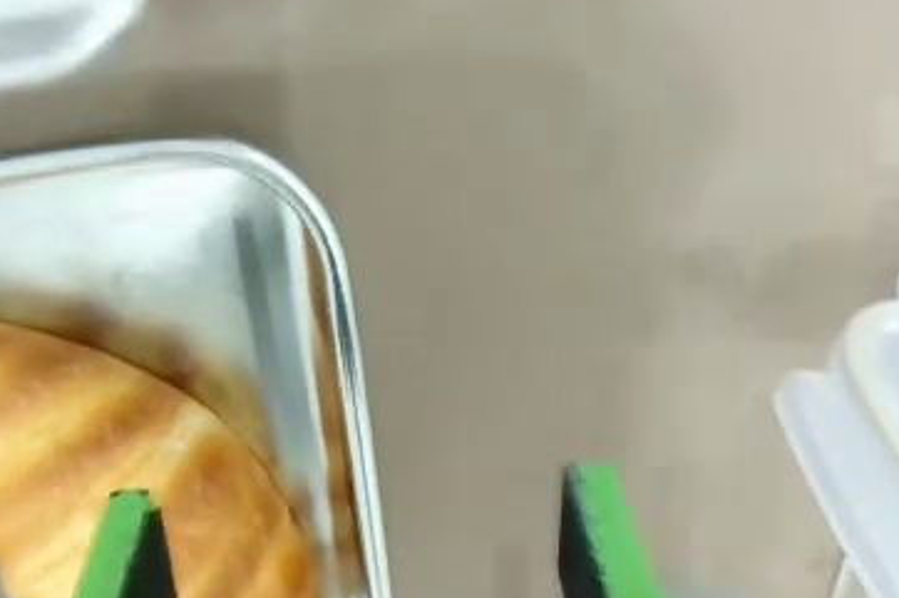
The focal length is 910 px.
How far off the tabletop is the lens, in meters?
0.212 metres
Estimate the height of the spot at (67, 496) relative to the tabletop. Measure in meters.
0.046 metres
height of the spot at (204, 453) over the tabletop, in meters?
0.030 metres
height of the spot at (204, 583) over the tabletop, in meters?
0.044 metres
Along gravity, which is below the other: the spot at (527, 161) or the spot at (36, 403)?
The spot at (527, 161)
